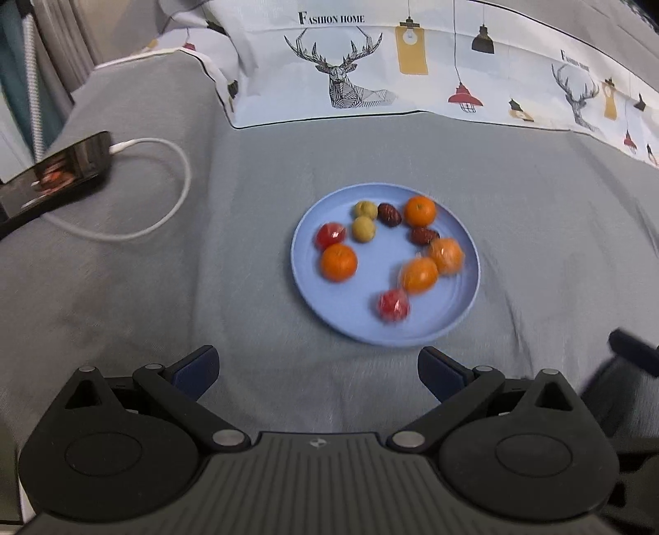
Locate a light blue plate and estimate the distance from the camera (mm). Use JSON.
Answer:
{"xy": [461, 312], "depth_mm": 269}

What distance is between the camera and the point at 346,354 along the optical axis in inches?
10.73

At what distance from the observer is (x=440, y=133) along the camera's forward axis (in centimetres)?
43.6

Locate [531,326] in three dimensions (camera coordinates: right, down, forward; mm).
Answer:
(227, 56, 270)

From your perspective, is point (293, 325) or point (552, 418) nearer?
point (552, 418)

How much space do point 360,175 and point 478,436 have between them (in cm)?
37.7

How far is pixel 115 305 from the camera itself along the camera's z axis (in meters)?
0.183

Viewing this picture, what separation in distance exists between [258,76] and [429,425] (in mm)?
587

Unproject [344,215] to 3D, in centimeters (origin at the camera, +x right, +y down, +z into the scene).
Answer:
(2.7, -6.7, 34.2)

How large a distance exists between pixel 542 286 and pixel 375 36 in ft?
1.711

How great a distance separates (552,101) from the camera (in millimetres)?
476

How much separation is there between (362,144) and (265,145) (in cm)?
14.5

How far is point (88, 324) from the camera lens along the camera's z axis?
159 millimetres

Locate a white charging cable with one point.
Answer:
(187,176)

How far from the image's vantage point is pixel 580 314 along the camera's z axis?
270 millimetres

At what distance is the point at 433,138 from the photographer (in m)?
0.429

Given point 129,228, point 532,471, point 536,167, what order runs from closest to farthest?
point 532,471
point 129,228
point 536,167

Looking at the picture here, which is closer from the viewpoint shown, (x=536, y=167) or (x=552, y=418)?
(x=552, y=418)

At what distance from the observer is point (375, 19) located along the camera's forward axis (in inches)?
16.74

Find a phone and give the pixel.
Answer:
[55,172]
